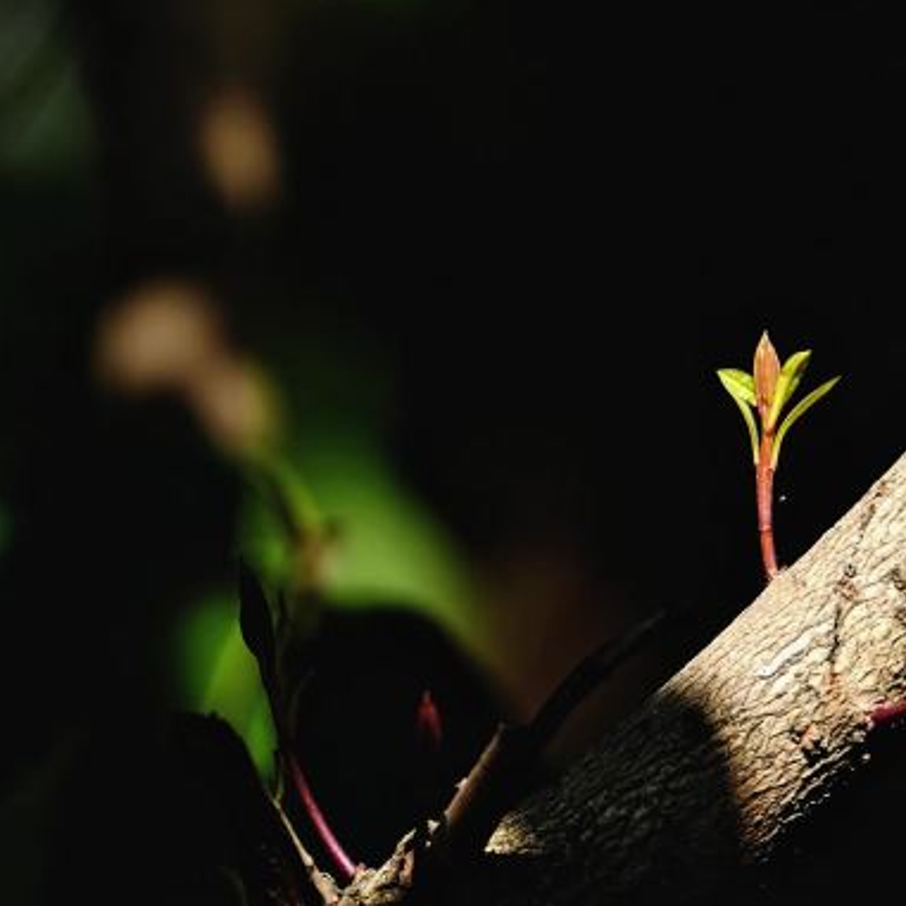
**How wide do my fingers need to spread to hold the pair of young leaves at <771, 398>?**
19 mm

